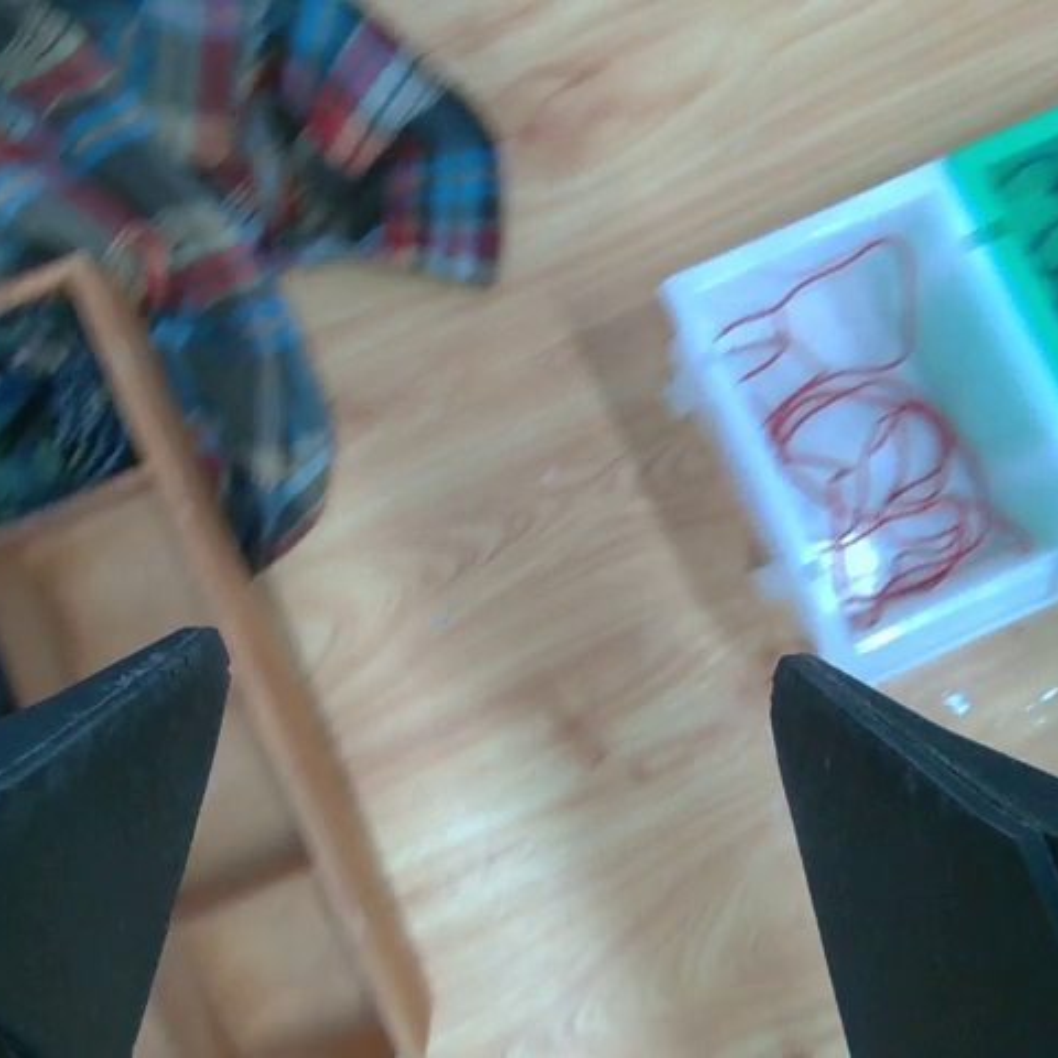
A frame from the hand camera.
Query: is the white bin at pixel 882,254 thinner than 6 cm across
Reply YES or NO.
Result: NO
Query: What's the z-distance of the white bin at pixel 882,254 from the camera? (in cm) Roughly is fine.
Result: Around 40 cm
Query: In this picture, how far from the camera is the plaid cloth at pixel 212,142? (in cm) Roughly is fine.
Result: Around 43 cm
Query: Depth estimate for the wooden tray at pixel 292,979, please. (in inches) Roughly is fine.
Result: Around 16 in
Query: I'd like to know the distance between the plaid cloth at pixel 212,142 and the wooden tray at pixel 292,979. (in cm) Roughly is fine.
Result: Around 37 cm
